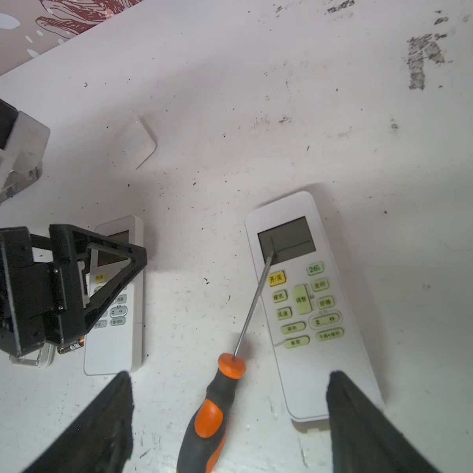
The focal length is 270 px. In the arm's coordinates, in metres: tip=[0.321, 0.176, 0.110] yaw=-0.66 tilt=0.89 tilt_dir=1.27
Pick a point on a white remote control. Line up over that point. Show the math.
White remote control: pixel (317, 343)
Where the gripper would land: (281, 363)
Offset right in the image ≈ 0.023 m
Offset up in the image ≈ 0.010 m
Image right, in the arm's axes = (cos(yaw), sin(yaw)) = (cos(-0.66), sin(-0.66)) = (0.790, -0.613)
Image up, in the arm's axes = (-sin(yaw), cos(yaw)) = (0.613, 0.790)
Move = offset right * image right + offset up * image up = 0.023 * (0.790, -0.613) + 0.010 * (0.613, 0.790) = (0.024, -0.006) m
Target = tip + move = (0.321, 0.176) + (0.024, -0.006) = (0.345, 0.170) m
Distance to move = sqrt(0.024^2 + (-0.006)^2) = 0.025 m
Lined up before the move (within 0.02 m)? 0.025 >= 0.02, so no
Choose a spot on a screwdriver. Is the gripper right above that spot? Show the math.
Screwdriver: pixel (202, 445)
Where the gripper would land: (281, 363)
Offset right in the image ≈ -0.051 m
Offset up in the image ≈ -0.045 m
Image right, in the arm's axes = (cos(yaw), sin(yaw)) = (cos(-0.66), sin(-0.66)) = (0.790, -0.613)
Image up, in the arm's axes = (-sin(yaw), cos(yaw)) = (0.613, 0.790)
Move = offset right * image right + offset up * image up = -0.051 * (0.790, -0.613) + (-0.045) * (0.613, 0.790) = (-0.068, -0.004) m
Target = tip + move = (0.321, 0.176) + (-0.068, -0.004) = (0.253, 0.172) m
Distance to move = sqrt((-0.068)^2 + (-0.004)^2) = 0.068 m
Lined up (within 0.02 m)? 0.068 >= 0.02, so no
